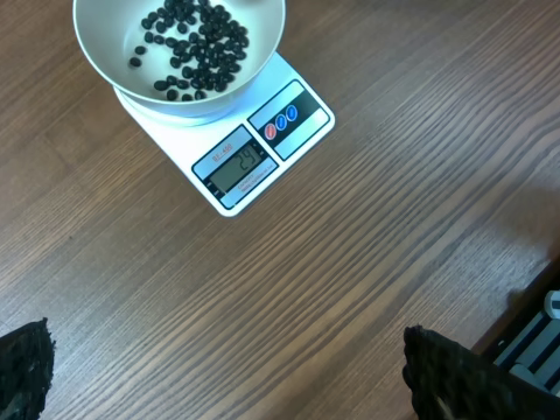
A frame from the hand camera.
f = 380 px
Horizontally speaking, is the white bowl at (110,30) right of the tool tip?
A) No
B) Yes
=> A
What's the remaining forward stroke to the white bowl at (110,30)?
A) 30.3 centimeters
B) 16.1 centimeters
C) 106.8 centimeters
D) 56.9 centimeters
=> A
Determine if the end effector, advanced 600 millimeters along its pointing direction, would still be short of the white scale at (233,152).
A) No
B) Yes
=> A
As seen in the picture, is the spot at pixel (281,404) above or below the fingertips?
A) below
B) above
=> A
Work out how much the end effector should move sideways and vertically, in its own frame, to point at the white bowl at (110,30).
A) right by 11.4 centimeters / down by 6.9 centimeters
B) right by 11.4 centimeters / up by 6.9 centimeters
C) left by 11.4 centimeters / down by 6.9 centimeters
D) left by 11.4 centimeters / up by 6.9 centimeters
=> D
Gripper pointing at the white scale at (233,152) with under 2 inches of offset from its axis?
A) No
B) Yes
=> B
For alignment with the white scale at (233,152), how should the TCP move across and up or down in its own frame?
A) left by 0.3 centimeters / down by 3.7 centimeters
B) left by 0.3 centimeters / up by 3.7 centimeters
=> A
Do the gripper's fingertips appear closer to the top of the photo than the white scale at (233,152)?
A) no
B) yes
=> A
